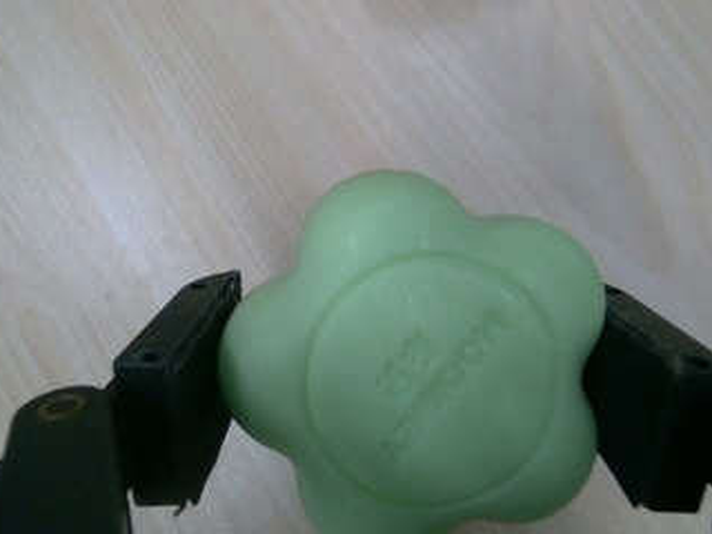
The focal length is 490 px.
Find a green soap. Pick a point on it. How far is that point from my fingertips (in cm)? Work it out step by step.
Where the fingertips would meet: pixel (386, 294), depth ≈ 11.2 cm
Green soap: pixel (406, 350), depth ≈ 6.7 cm
Ahead = object depth - fingertip depth = 6.7 - 11.2 = -4.5 cm
Right of the fingertips ≈ -0.1 cm
Down from the fingertips ≈ 0.5 cm
Distance = √(ahead² + right² + down²) = √((-4.5)² + (-0.1)² + 0.5²) = 4.5 cm
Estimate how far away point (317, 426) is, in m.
0.070
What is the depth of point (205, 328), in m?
0.078
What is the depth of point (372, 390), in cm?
6.8
